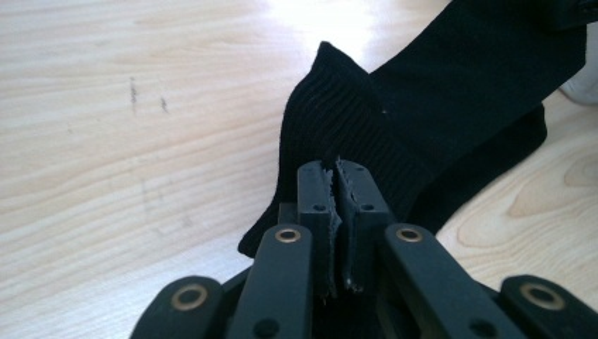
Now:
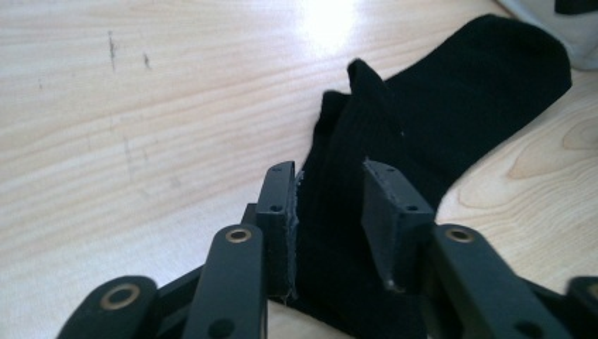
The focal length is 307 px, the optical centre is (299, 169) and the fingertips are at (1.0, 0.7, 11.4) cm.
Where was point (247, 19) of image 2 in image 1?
[257, 61]
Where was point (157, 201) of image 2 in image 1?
[170, 240]
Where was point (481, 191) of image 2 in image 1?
[481, 229]
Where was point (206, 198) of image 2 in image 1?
[215, 237]
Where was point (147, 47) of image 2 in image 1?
[164, 91]
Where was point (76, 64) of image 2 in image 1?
[101, 109]
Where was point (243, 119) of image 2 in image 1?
[251, 159]
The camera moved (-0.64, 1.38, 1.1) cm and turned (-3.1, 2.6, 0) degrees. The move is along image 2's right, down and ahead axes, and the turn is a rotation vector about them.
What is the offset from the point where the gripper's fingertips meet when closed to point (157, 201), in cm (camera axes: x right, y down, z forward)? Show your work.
Match in image 1: (170, 240)
Lens distortion: small
Corrected for the turn = (170, 240) rotated by (3.1, -2.6, 0) degrees = (155, 224)
Disparity in y = 224 − 201 = 23 px
Pixels from centre = 224 − 169 = 55 px
Depth = (focal length × move down − pixels from centre × move ahead) ÷ disparity = (307 × 1.38 − 55 × 1.1) ÷ 23 = (423.66 − 60.5) ÷ 23 = 363.16 ÷ 23 = 15.8 cm
Right of the camera = (x − centre x) × depth ÷ focal length = (157 − 299) × 15.8 ÷ 307 = -7.3 cm
Down from the camera = (y − centre y) × depth ÷ focal length = (201 − 169) × 15.8 ÷ 307 = 1.6 cm
From the fingertips = (right, down, depth) − fingertips = (-7.3, 1.6, 15.8) − (1.0, 0.7, 11.4) = (-8.3, 0.9, 4.4) cm
Would closing now pinch that exact spot? no
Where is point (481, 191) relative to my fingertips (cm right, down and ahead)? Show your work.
Match in image 1: (481, 229)
Lens distortion: small
Corrected for the turn = (481, 229) rotated by (3.1, -2.6, 0) degrees = (461, 211)
Disparity in x = 461 − 481 = -20 px
Pixels from centre = 461 − 299 = 162 px
Depth = (focal length × move right − pixels from centre × move ahead) ÷ disparity = (307 × (-0.64) − 162 × 1.1) ÷ (-20) = (-196.48 − 178.2) ÷ (-20) = -374.68 ÷ (-20) = 18.7 cm
Right of the camera = (x − centre x) × depth ÷ focal length = (481 − 299) × 18.7 ÷ 307 = 11.1 cm
Down from the camera = (y − centre y) × depth ÷ focal length = (191 − 169) × 18.7 ÷ 307 = 1.3 cm
From the fingertips = (right, down, depth) − fingertips = (11.1, 1.3, 18.7) − (1.0, 0.7, 11.4) = (10.1, 0.6, 7.3) cm
Would closing now pinch that exact spot? no
